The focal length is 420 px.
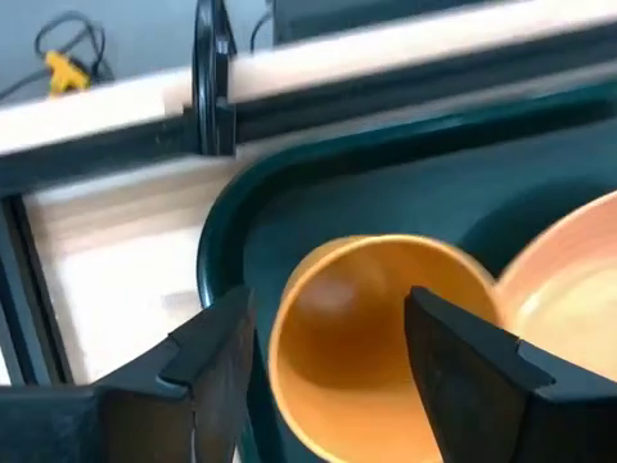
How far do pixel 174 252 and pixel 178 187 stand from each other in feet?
0.120

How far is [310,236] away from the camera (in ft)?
0.772

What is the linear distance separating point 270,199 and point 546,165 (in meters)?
0.161

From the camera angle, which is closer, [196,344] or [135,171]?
[196,344]

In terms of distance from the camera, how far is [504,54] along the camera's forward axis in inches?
9.57

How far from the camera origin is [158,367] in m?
0.064

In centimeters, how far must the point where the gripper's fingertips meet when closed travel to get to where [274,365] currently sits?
6.6

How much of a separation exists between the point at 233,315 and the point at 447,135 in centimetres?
18.9

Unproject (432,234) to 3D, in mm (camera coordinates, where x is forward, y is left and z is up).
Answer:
(243, -72, -2)

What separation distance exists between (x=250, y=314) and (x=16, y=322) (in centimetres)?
18.9

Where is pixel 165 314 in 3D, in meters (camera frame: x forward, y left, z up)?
(0.233, 0.081, -0.047)

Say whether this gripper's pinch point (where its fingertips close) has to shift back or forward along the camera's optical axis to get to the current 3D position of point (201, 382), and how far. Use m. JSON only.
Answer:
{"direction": "back", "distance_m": 0.047}

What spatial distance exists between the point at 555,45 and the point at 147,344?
29.6cm

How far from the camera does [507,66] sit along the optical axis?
0.806 feet

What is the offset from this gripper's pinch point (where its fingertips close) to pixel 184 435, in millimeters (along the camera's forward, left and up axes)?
(-54, 25, -8)

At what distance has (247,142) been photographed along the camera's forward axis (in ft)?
0.755

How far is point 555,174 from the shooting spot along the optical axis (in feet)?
0.800

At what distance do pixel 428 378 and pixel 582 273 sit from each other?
0.700 ft

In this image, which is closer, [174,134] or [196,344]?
[196,344]

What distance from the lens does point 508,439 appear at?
0.063 meters

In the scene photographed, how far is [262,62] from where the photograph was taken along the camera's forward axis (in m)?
0.236

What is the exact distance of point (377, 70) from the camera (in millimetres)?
238

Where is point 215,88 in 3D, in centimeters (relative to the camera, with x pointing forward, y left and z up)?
(22.3, 5.0, 7.7)

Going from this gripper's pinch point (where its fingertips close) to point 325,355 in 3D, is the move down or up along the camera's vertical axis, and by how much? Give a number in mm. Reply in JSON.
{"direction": "down", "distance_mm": 48}

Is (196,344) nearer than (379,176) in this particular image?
Yes
